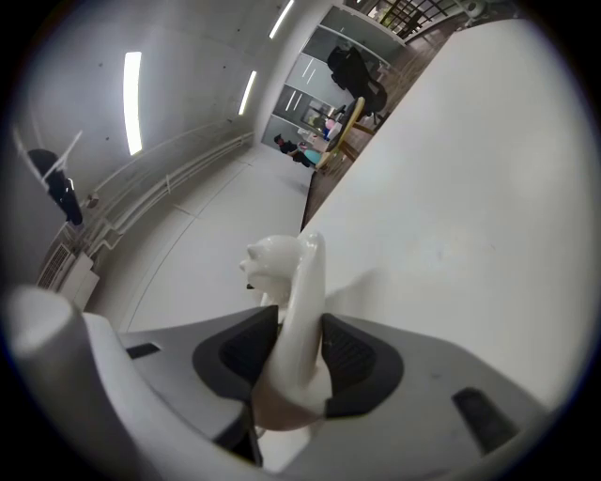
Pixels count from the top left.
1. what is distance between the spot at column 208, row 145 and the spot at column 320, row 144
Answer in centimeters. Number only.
412
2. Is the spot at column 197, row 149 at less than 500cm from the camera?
yes
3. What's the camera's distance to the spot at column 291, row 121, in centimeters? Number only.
389
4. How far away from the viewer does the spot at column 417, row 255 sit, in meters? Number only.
0.09
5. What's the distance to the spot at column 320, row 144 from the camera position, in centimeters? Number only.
87
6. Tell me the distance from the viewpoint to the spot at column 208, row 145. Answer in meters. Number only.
3.21
